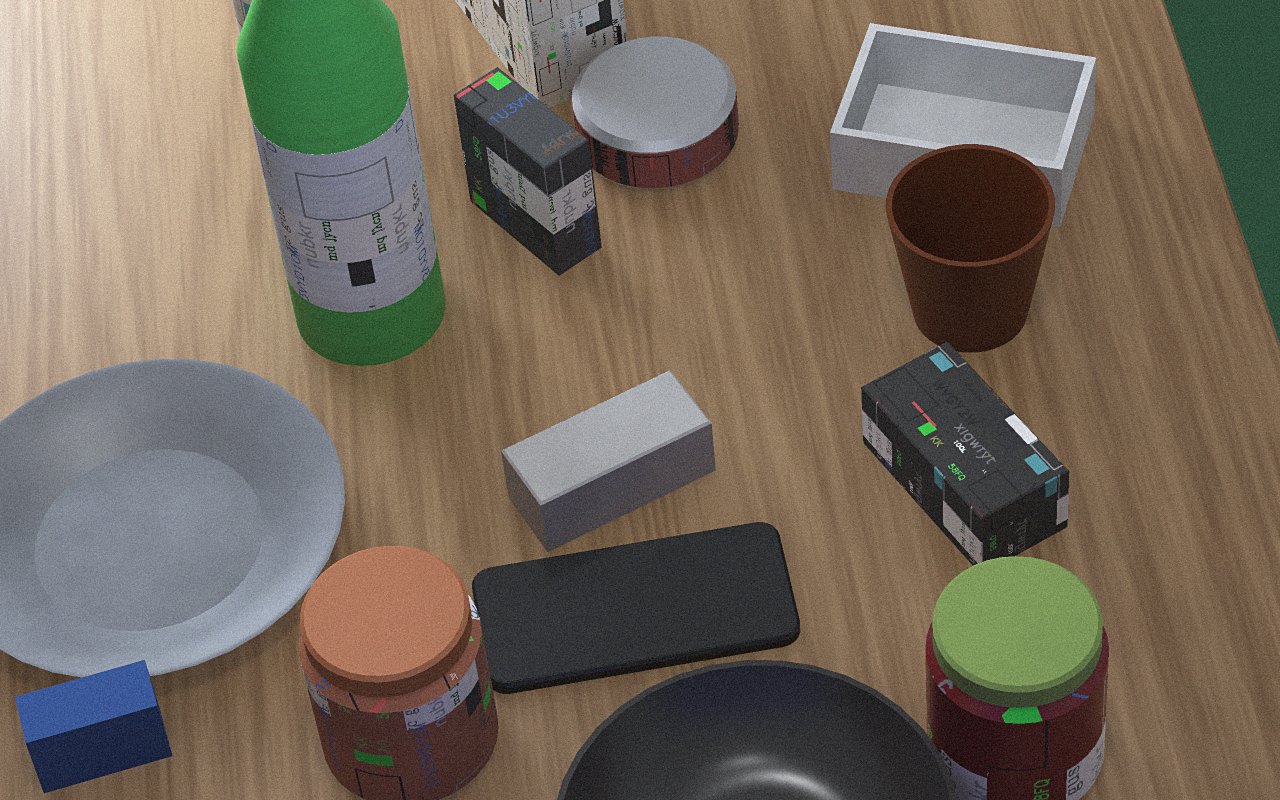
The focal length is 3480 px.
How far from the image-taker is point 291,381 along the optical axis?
172.7 cm

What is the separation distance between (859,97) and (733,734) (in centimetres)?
39.0

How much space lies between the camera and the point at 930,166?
169.4cm

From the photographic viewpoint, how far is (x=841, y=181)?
1779mm

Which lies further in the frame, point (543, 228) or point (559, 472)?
point (543, 228)

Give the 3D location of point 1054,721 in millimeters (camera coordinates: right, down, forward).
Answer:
(175, 136, 1469)

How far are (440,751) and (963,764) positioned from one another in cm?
22.8

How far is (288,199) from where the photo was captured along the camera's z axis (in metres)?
1.650

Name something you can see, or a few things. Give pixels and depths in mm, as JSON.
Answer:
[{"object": "phone", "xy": [635, 607], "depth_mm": 1610}]

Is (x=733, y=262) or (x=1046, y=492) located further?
(x=733, y=262)

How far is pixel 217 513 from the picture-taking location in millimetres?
1671

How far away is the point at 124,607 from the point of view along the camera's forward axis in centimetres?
163.8

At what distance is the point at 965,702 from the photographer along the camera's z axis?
1.473 metres

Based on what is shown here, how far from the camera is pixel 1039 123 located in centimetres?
180.1

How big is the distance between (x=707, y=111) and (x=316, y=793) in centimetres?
42.8

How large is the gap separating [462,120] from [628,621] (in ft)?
0.964

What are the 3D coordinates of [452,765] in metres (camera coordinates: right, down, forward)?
(-0.083, 0.162, 1.539)

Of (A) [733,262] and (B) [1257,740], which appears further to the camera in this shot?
(A) [733,262]
